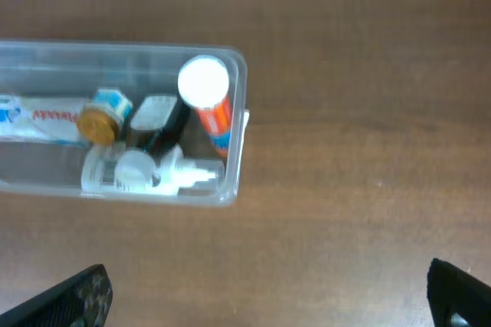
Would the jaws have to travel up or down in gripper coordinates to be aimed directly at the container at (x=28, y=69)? Up.
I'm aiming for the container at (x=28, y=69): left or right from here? Left.
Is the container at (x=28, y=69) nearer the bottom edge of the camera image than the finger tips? No.
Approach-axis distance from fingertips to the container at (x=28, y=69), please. 0.247 meters.
